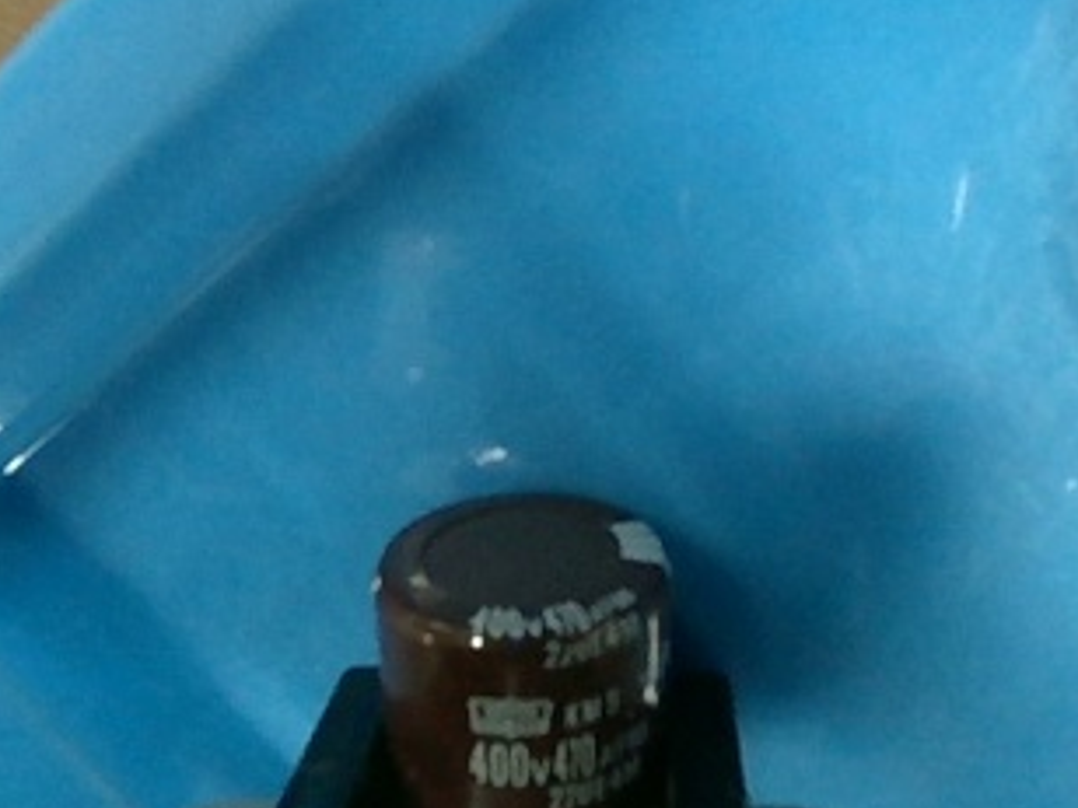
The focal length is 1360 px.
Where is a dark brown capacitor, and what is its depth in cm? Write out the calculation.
Position in the image: (523, 603)
Edge pixels: (397, 759), (659, 759)
Size in the image = 659 − 397 = 262 px
Real size ≈ 2.6 cm
Depth = focal length × real size ÷ size in the image = 1360 × 2.6 ÷ 262 = 13.5 cm
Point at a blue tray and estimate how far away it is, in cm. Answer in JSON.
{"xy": [649, 92], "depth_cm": 13.4}
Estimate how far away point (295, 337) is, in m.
0.149
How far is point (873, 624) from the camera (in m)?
0.149
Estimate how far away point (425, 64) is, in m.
0.133
